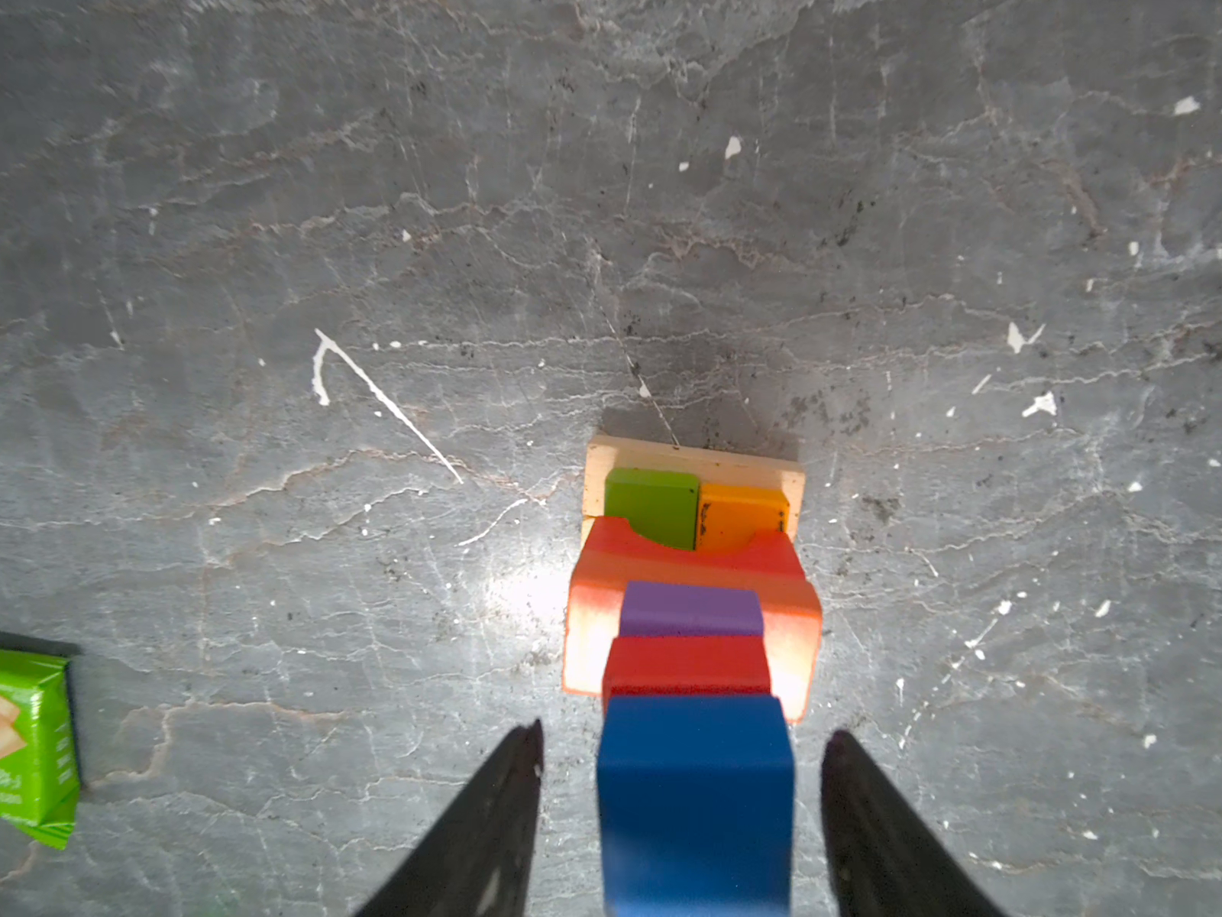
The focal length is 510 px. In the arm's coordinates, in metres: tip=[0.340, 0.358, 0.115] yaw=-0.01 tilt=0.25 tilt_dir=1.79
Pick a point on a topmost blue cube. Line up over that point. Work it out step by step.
Topmost blue cube: pixel (694, 794)
Spot straight below the gripper: (674, 754)
Gap right in the image ~ 0.004 m
Gap up in the image ~ 0.008 m, ignoring height (the point only appears below the landing spot because of the viewpoint)
Image right, in the arm's axes = (cos(yaw), sin(yaw)) = (cos(-0.01), sin(-0.01)) = (1.000, -0.010)
Image up, in the arm's axes = (-sin(yaw), cos(yaw)) = (0.010, 1.000)
Move = gap right * image right + gap up * image up = 0.004 * (1.000, -0.010) + 0.008 * (0.010, 1.000) = (0.004, 0.008) m
Target = tip + move = (0.340, 0.358) + (0.004, 0.008) = (0.344, 0.366) m
Length of the move = sqrt(0.004**2 + 0.008**2) = 0.009 m
Lined up already (within 0.02 m)? 0.009 < 0.02, so yes
